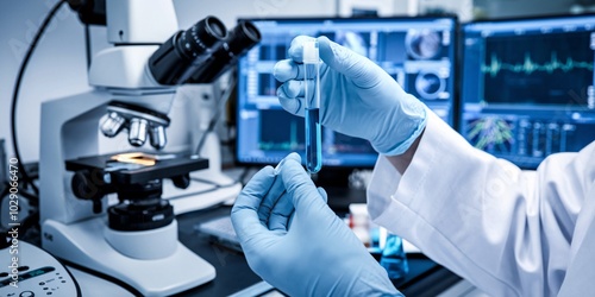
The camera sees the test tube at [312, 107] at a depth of 76 cm.
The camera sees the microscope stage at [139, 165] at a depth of 85 cm.
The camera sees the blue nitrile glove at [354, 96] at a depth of 85 cm.
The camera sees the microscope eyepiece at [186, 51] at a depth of 81 cm.
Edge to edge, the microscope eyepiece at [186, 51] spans 4 cm.
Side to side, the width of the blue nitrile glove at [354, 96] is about 8 cm.
